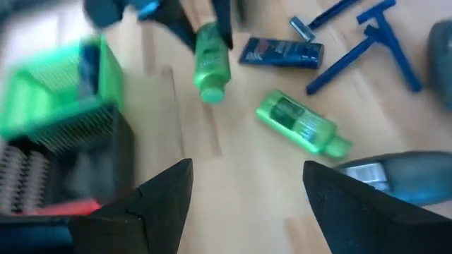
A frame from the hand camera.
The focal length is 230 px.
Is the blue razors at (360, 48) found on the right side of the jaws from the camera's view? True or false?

True

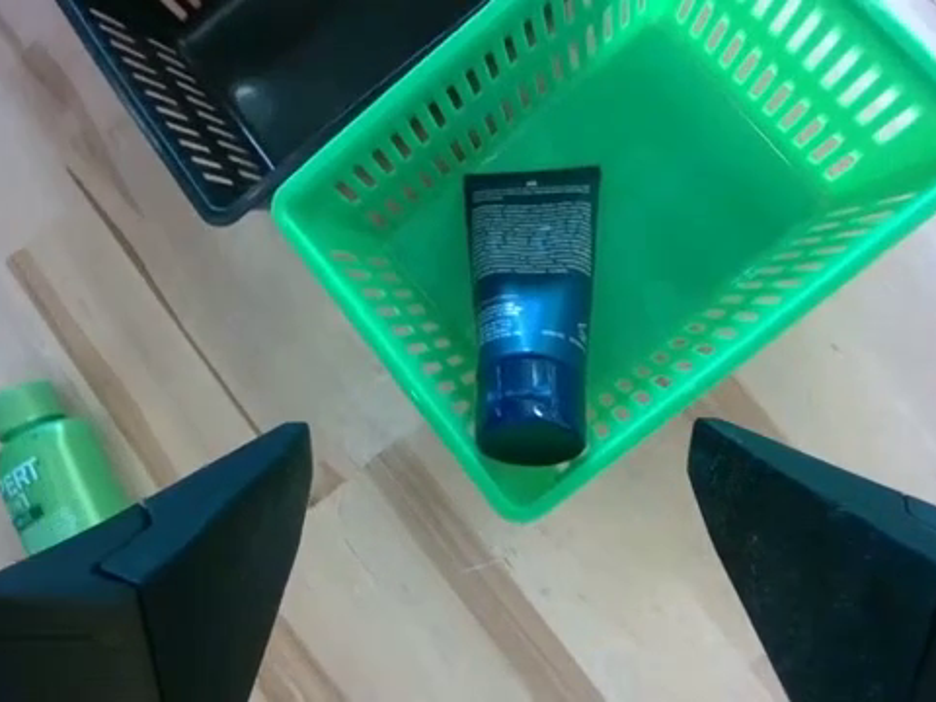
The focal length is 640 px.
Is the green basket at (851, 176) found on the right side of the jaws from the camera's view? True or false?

True

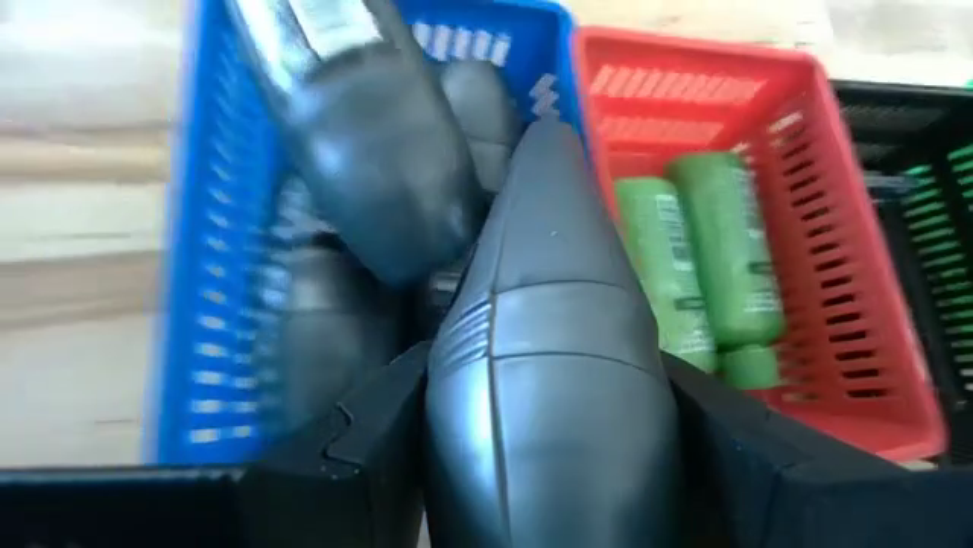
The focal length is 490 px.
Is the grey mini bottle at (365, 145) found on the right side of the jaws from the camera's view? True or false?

False

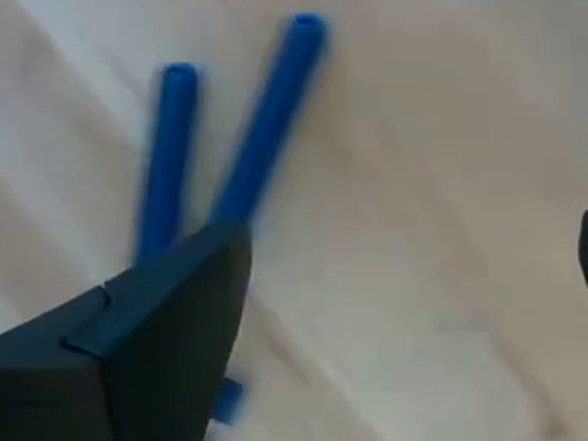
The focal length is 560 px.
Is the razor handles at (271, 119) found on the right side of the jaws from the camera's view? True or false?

False

